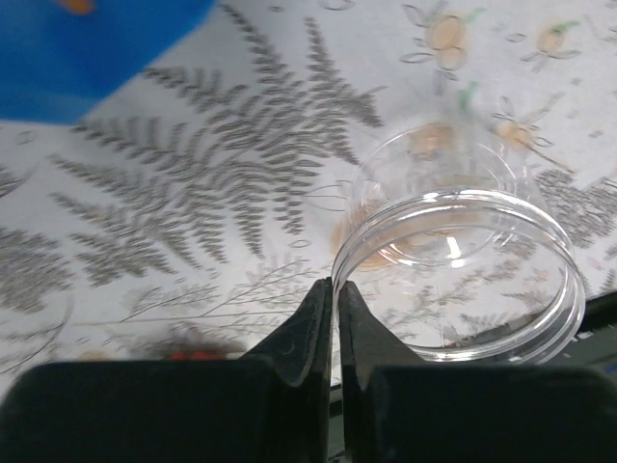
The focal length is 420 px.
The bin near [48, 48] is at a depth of 3.5 inches.
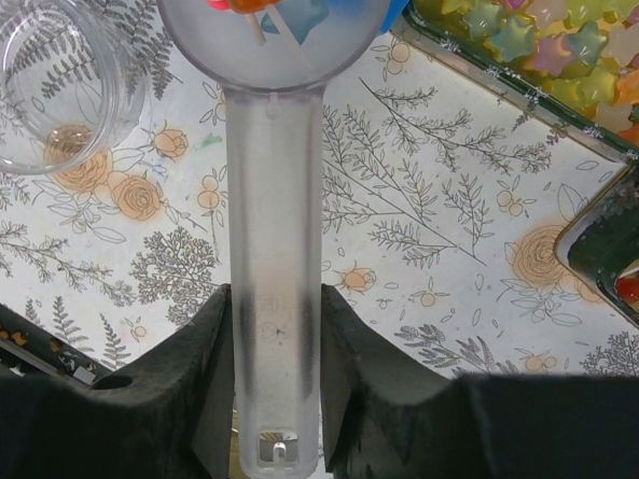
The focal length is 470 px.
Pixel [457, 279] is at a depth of 11.9 inches.
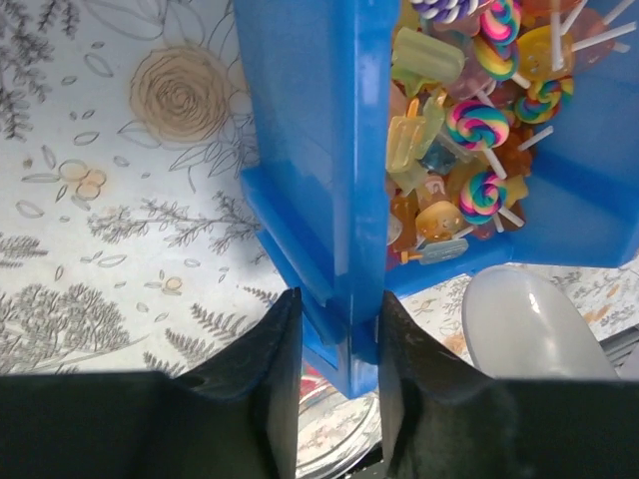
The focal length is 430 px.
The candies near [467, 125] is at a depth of 7.1 inches.
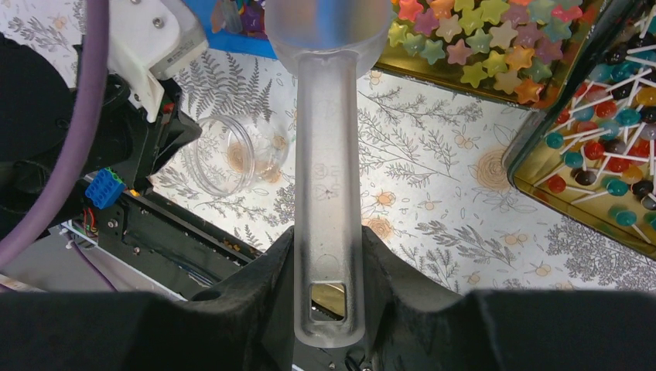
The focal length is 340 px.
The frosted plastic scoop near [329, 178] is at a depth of 4.8 inches.
